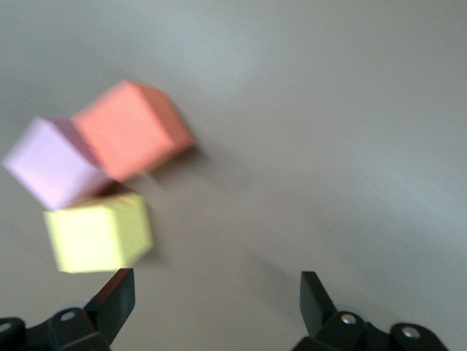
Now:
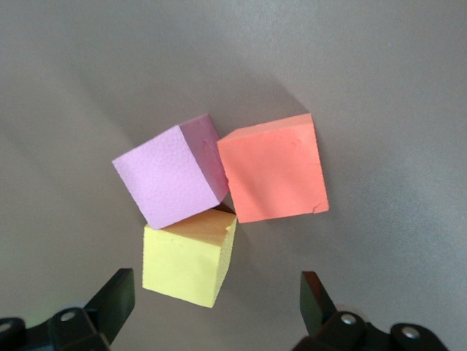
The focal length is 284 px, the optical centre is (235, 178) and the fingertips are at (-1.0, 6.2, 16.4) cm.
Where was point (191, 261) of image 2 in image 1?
[93, 230]
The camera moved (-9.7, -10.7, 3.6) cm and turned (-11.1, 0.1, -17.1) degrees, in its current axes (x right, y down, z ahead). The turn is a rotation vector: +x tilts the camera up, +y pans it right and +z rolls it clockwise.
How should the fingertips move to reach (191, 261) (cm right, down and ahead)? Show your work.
Same point in image 1: (93, 230)
Lens distortion: small
Corrected for the turn = (93, 230) rotated by (11.1, -0.1, 17.1) degrees = (92, 131)
Disparity in y = 131 - 261 = -130 px
Pixels from centre = 131 - 178 = -47 px
Depth = (focal length * move down - pixels from centre * move ahead) / disparity = (284 * (-10.7) - (-47) * 3.6) / (-130) = (-3038.8 - (-169.2)) / (-130) = -2869.6 / (-130) = 22.1 cm
Right of the camera = (x - centre x) * depth / focal length = (191 - 235) * 22.1 / 284 = -3.4 cm
Down from the camera = (y - centre y) * depth / focal length = (261 - 178) * 22.1 / 284 = 6.5 cm
Offset = (right, down, depth) - fingertips = (-3.4, 6.5, 22.1) - (-1.0, 6.2, 16.4) = (-2.4, 0.3, 5.7) cm
Would the fingertips close on that exact spot? no
